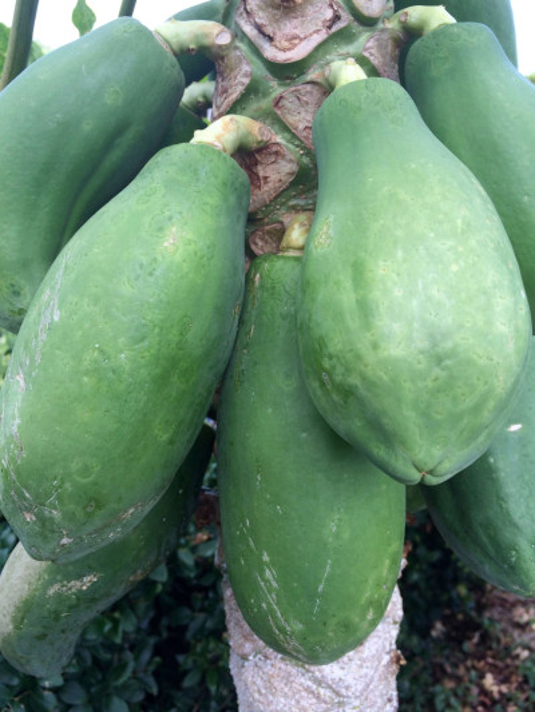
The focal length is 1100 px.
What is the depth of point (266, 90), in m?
0.767
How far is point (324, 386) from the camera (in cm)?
63.0
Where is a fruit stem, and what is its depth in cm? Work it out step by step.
Location: (195, 38)
Edges: (154, 31), (233, 42)
Size in pixels = √((233 − 154)² + (42 − 31)²) = 80 px
Real size ≈ 5.7 cm
Depth = focal length × real size ÷ size in pixels = 1100 × 5.7 ÷ 80 = 78.4 cm
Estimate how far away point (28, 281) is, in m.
0.727
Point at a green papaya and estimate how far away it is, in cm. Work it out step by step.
Location: (297, 490)
Edges: (253, 262), (333, 659)
Size in pixels = √((333 − 253)² + (659 − 262)²) = 405 px
Real size ≈ 25.6 cm
Depth = focal length × real size ÷ size in pixels = 1100 × 25.6 ÷ 405 = 69.5 cm
